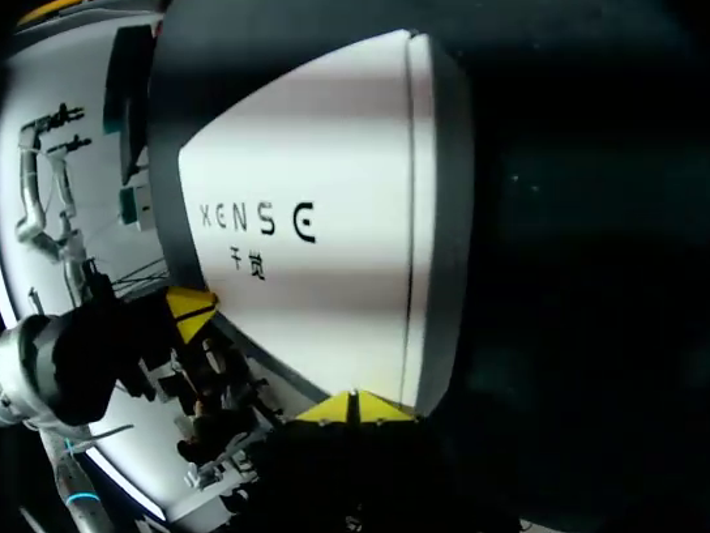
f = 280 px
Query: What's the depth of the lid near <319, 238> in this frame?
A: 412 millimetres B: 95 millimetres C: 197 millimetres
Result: B
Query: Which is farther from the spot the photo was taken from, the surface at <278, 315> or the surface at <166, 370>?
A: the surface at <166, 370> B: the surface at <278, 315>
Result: A
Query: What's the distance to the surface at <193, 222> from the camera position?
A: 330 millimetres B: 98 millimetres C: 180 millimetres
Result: C
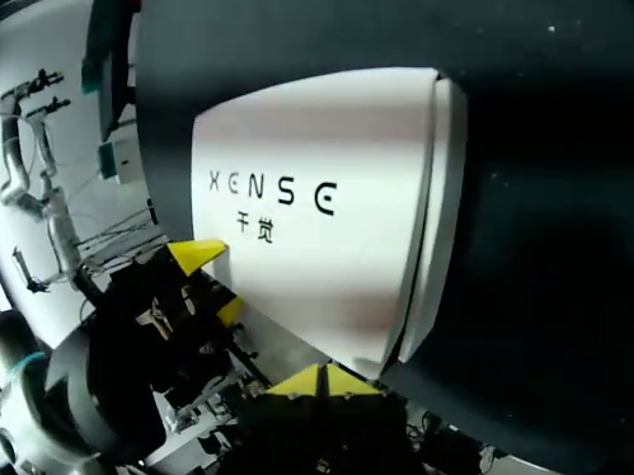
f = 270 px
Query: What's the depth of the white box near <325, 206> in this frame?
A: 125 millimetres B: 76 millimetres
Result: A
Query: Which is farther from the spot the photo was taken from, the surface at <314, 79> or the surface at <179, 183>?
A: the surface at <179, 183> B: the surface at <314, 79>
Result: A
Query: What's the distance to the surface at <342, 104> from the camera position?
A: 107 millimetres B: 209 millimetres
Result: A
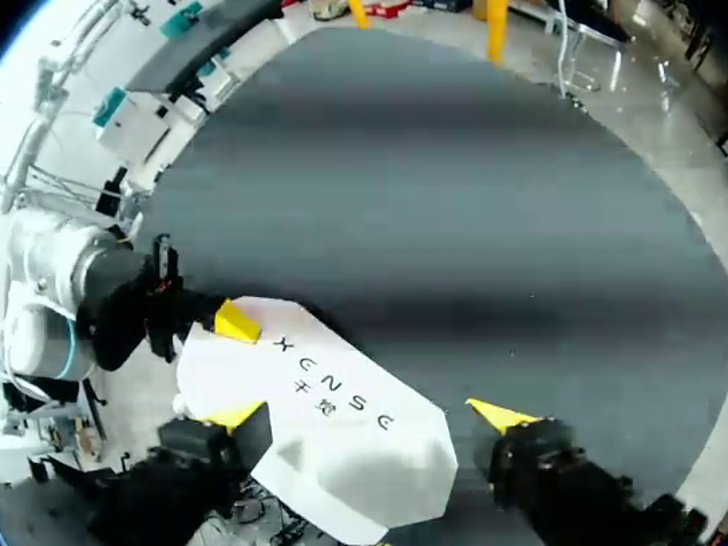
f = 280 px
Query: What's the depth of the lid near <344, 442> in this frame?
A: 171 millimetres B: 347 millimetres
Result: A
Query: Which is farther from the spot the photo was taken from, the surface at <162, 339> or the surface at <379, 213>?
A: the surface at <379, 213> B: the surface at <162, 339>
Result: A
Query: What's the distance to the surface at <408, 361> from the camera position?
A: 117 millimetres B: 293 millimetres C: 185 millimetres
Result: B
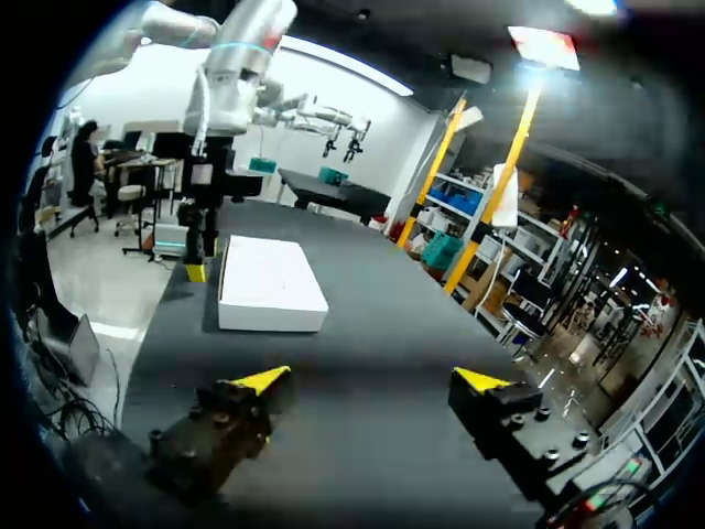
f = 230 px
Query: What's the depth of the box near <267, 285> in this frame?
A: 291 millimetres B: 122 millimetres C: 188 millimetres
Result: A
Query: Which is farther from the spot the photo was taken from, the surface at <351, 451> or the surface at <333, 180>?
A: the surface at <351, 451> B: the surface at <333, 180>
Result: B
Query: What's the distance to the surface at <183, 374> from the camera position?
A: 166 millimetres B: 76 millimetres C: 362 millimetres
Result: A
